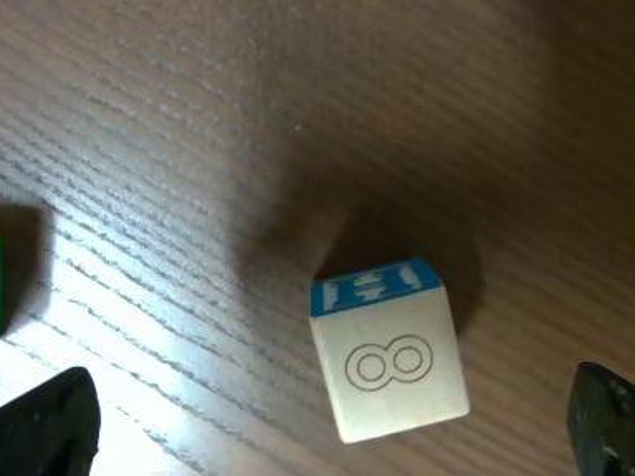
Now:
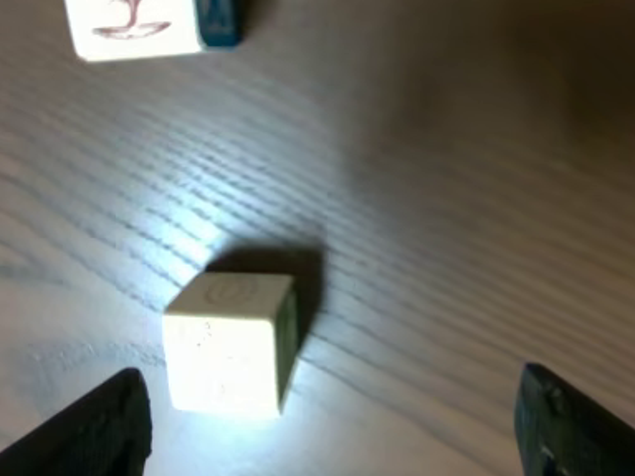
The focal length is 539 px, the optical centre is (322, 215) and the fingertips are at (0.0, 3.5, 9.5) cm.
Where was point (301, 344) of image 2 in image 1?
[6, 322]
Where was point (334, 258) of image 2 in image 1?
[54, 218]
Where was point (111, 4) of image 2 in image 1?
out of view
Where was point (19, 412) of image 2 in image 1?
out of view
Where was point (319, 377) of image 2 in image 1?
[25, 365]
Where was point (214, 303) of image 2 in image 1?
out of view
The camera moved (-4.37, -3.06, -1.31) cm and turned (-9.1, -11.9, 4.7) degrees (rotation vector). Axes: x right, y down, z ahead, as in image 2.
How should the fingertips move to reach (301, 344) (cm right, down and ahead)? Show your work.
In image 1: (6, 322)
Lens distortion: small
Without the rotation = (6, 322) rotated by (9.1, 11.9, -4.7) degrees = (152, 248)
Parallax in x = 152 - 301 = -149 px
Pixels from centre = 152 - 322 = -170 px
Depth = (focal length * move right - pixels from centre * move ahead) / parallax = (539 * (-4.37) - (-170) * (-1.31)) / (-149) = (-2355.43 - 222.7) / (-149) = -2578.13 / (-149) = 17.3 cm
Right of the camera = (x - centre x) * depth / focal length = (301 - 322) * 17.3 / 539 = -0.7 cm
Down from the camera = (y - centre y) * depth / focal length = (344 - 215) * 17.3 / 539 = 4.1 cm
From the fingertips = (right, down, depth) - fingertips = (-0.7, 4.1, 17.3) - (0.0, 3.5, 9.5) = (-0.7, 0.6, 7.8) cm
Between the fingers? no
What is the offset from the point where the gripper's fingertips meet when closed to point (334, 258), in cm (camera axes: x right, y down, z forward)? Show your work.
In image 1: (54, 218)
Lens distortion: small
Without the rotation = (54, 218) rotated by (9.1, 11.9, -4.7) degrees = (178, 151)
Parallax in x = 178 - 334 = -156 px
Pixels from centre = 178 - 322 = -144 px
Depth = (focal length * move right - pixels from centre * move ahead) / parallax = (539 * (-4.37) - (-144) * (-1.31)) / (-156) = (-2355.43 - 188.64) / (-156) = -2544.07 / (-156) = 16.3 cm
Right of the camera = (x - centre x) * depth / focal length = (334 - 322) * 16.3 / 539 = 0.4 cm
Down from the camera = (y - centre y) * depth / focal length = (258 - 215) * 16.3 / 539 = 1.3 cm
From the fingertips = (right, down, depth) - fingertips = (0.4, 1.3, 16.3) - (0.0, 3.5, 9.5) = (0.4, -2.2, 6.8) cm
Between the fingers? no
